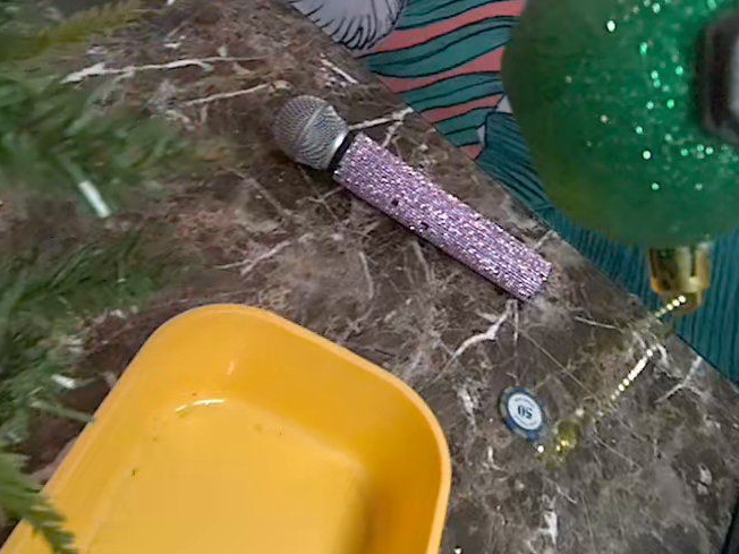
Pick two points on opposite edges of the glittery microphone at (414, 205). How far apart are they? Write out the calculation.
Real size ≈ 24.1 cm
Opposite edges: (279, 108), (538, 294)
Size in the image = √((538 - 279)² + (294 - 108)²) = 319 px
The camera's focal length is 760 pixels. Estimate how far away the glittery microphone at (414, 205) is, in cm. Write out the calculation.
Depth = focal length × real size / size in the image = 760 × 24.1 / 319 = 57.4 cm
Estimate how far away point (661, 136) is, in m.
0.115
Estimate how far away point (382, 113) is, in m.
0.704
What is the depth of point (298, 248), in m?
0.541
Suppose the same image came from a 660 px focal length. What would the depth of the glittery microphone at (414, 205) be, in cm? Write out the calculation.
Depth = focal length × real size / size in the image = 660 × 24.1 / 319 = 49.9 cm
